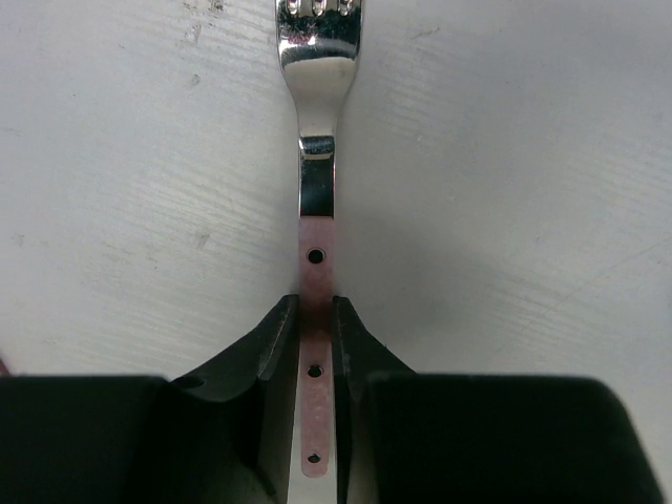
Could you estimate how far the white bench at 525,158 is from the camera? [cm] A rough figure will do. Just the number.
13

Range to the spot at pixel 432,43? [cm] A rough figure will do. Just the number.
12

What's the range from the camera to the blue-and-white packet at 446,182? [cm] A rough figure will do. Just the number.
Not in view.

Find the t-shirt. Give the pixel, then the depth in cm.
Not in frame.

